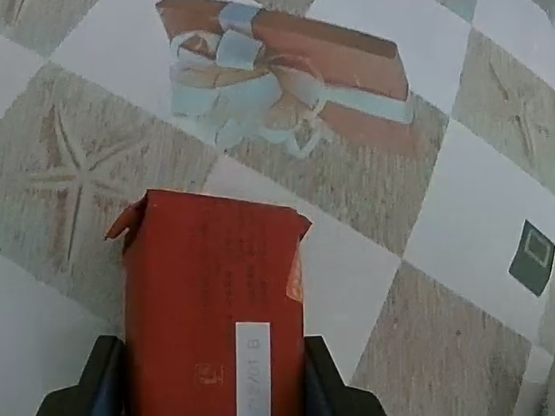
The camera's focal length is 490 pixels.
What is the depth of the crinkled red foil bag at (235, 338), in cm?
11.4
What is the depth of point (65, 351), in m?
0.13
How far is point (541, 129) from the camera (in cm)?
17.7
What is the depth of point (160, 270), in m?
0.11
